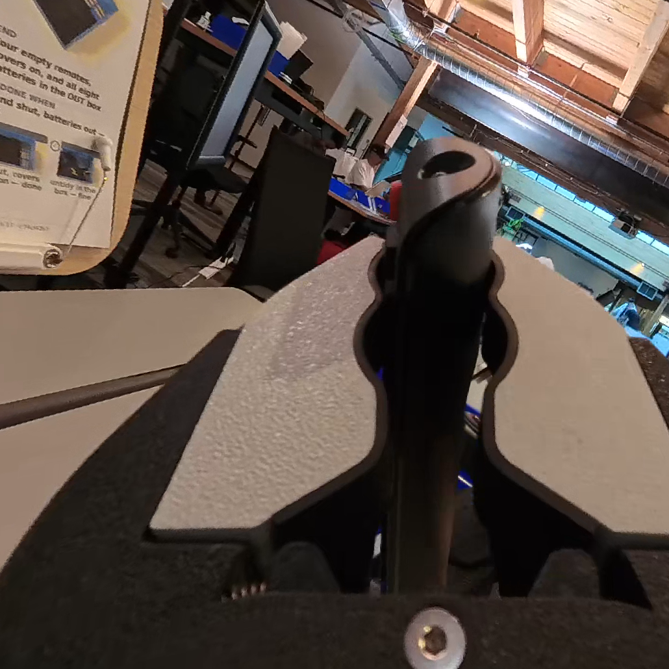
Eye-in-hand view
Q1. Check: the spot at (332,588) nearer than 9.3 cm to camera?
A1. yes

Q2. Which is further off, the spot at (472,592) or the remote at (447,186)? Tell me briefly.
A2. The farther one is the spot at (472,592).

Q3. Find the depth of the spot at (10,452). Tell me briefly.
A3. Its depth is about 41.8 cm.

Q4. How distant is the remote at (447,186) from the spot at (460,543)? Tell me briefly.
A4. My estimate is 33.1 cm.

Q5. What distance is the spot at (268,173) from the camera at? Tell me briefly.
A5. Its depth is about 142.0 cm.

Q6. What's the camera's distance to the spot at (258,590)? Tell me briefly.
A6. About 7.2 cm from the camera.

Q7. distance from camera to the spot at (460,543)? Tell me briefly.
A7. It's 37.1 cm away.

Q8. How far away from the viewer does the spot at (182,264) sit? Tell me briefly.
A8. Somewhere near 324.8 cm.

